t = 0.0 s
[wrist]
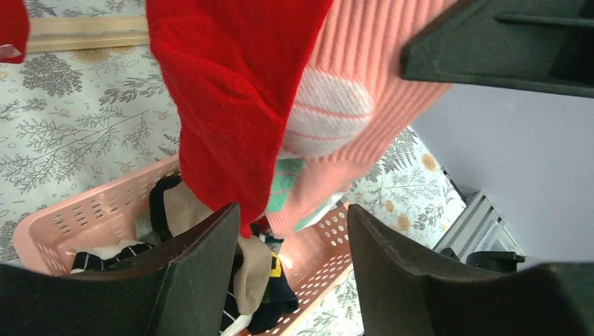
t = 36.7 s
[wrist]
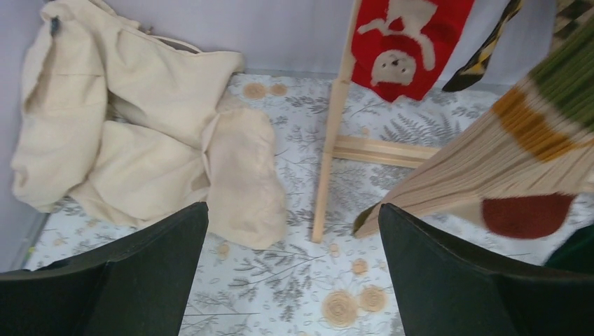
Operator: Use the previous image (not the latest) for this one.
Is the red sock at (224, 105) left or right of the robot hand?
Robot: left
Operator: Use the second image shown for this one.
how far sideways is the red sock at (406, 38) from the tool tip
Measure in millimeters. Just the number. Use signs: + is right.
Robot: +86
